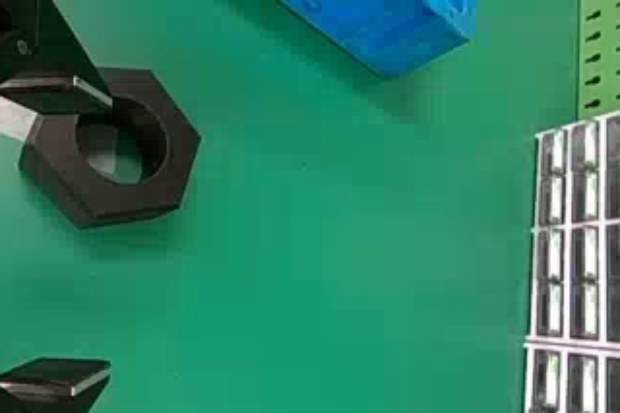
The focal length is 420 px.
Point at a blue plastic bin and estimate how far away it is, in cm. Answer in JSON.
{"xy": [396, 33], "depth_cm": 38.2}
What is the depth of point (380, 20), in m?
0.371
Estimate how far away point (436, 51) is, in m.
0.392
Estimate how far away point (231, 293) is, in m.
0.323
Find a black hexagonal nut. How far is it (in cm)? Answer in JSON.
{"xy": [99, 202], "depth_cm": 22.7}
